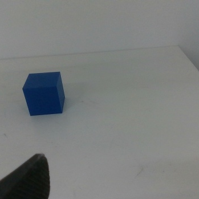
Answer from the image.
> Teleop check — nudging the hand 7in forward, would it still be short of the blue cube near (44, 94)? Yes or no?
yes
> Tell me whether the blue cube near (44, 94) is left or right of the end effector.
left
